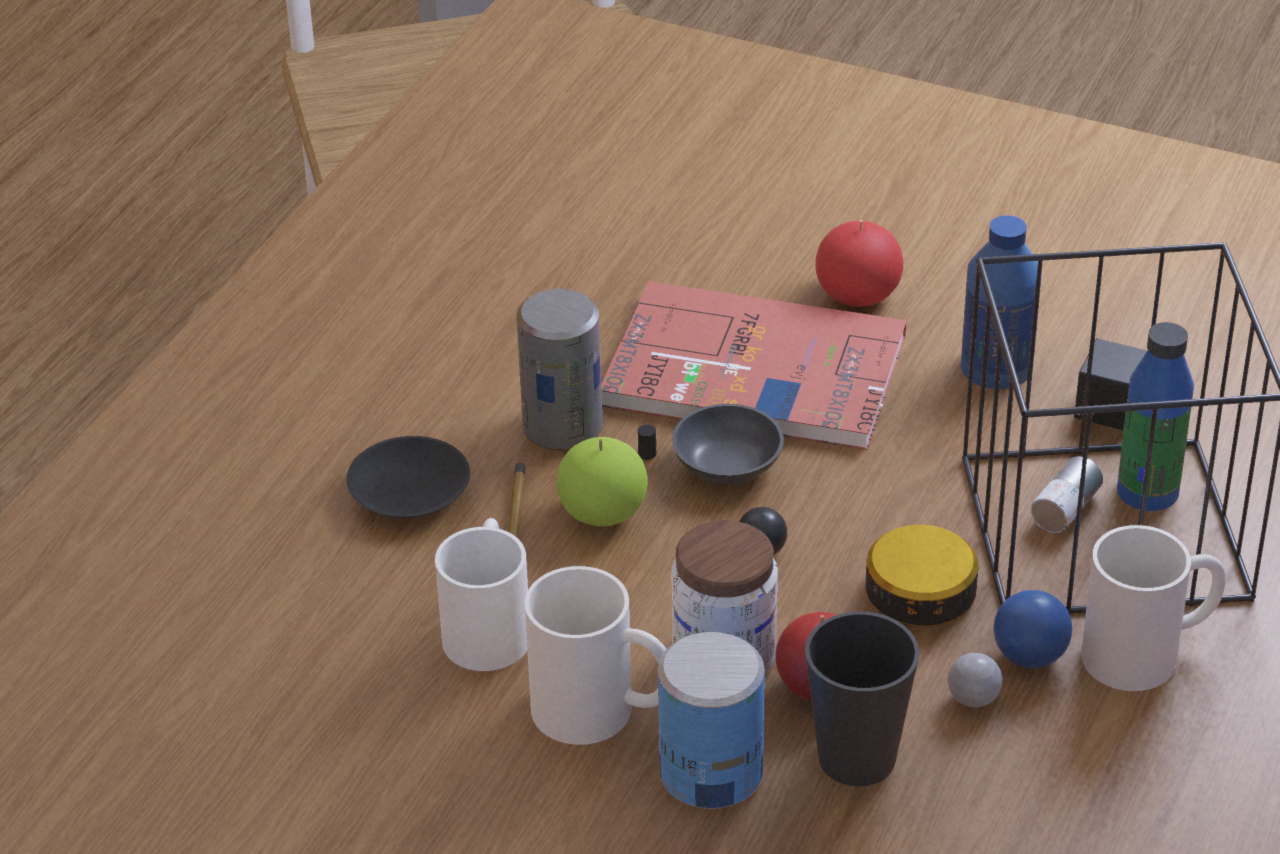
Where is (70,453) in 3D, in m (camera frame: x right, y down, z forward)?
(-0.468, 0.022, 2.316)

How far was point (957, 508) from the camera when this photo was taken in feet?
7.37

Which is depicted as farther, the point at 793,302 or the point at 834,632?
the point at 793,302

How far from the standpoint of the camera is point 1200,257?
2.50 meters

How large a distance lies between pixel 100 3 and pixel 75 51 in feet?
0.46

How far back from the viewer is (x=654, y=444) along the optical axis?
7.515 ft

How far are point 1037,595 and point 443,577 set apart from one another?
0.44 meters

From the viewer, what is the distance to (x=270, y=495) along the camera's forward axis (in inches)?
89.42

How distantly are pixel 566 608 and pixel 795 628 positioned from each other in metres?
0.17

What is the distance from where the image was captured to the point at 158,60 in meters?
4.29

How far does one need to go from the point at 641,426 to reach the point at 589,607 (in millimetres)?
267

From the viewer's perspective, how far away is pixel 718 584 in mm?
2027

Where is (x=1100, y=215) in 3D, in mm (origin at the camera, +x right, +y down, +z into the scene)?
(416, -191, 2548)

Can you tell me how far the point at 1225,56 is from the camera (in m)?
4.25

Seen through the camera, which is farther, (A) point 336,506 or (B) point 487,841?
(A) point 336,506

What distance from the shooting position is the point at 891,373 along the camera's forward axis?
93.56 inches

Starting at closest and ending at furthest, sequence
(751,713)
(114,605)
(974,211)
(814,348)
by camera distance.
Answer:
1. (751,713)
2. (114,605)
3. (814,348)
4. (974,211)
